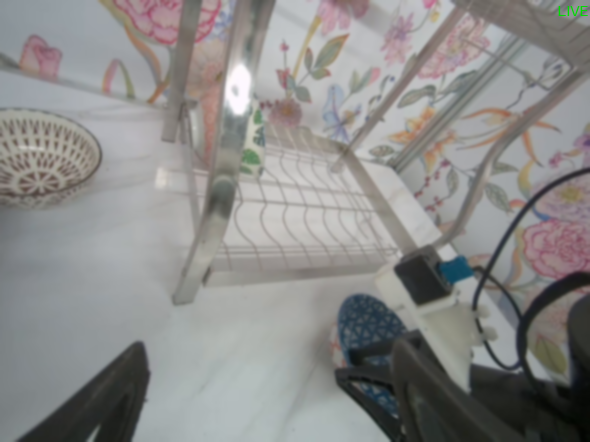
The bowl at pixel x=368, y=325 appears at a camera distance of 33 centimetres.
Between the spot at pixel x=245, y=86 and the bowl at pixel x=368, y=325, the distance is 30 centimetres.
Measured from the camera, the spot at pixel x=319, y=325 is 34 centimetres away.
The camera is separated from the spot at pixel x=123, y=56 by 39 centimetres.
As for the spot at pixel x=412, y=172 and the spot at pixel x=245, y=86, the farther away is the spot at pixel x=412, y=172.
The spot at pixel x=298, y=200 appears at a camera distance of 47 centimetres.
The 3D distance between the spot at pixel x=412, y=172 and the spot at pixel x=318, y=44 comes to 52 centimetres.
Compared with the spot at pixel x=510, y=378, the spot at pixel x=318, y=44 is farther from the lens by 32 centimetres.
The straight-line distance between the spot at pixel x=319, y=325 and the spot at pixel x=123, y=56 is 51 centimetres.
